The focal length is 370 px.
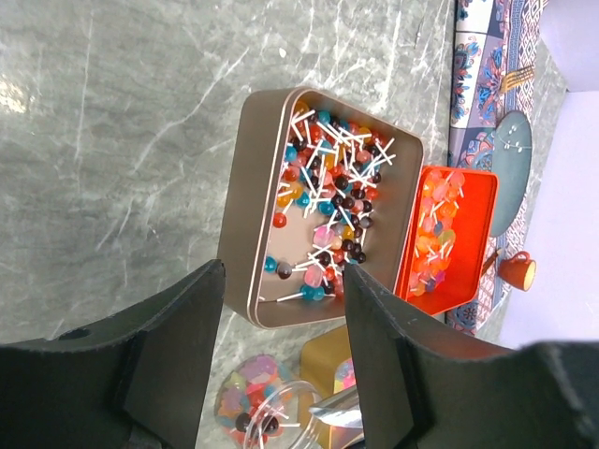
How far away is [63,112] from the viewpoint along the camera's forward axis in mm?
214

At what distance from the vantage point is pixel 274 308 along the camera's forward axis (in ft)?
1.105

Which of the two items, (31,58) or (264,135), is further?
(264,135)

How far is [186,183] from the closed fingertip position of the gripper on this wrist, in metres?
0.155

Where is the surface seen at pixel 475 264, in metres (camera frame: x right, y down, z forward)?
(0.256, 0.054, 0.524)

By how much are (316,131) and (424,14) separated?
0.226 metres

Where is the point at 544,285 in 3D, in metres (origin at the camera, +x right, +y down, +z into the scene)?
(0.569, 0.136, 0.838)

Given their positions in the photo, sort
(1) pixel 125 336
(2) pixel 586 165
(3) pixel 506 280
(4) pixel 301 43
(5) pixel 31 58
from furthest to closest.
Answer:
(2) pixel 586 165, (3) pixel 506 280, (4) pixel 301 43, (5) pixel 31 58, (1) pixel 125 336

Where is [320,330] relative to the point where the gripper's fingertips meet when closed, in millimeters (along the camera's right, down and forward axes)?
(31, 99, 263)

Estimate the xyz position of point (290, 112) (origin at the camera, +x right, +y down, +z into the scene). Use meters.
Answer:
(-0.005, -0.079, 0.253)

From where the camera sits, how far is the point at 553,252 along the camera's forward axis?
0.833 m

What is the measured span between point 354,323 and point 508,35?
2.085ft

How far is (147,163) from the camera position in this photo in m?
0.252

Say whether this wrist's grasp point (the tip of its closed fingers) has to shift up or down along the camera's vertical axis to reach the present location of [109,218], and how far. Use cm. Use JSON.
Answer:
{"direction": "up", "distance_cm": 2.3}

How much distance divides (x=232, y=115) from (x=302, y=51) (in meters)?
0.092

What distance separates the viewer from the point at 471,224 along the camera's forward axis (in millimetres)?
519

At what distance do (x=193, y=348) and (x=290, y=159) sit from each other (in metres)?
0.231

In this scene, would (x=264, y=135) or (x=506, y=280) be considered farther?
(x=506, y=280)

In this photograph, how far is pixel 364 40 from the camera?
0.365 metres

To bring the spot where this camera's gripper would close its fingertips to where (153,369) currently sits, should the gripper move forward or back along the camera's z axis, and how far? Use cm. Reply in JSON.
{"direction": "back", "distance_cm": 7.0}

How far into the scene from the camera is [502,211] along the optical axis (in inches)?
25.80

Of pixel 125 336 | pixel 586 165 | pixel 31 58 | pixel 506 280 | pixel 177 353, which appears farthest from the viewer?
pixel 586 165

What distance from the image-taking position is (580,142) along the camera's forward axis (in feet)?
2.689

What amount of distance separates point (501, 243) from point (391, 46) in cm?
51.3

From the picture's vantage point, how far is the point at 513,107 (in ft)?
2.086

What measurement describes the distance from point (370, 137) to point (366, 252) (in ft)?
0.427

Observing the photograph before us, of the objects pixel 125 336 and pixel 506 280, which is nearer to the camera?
pixel 125 336
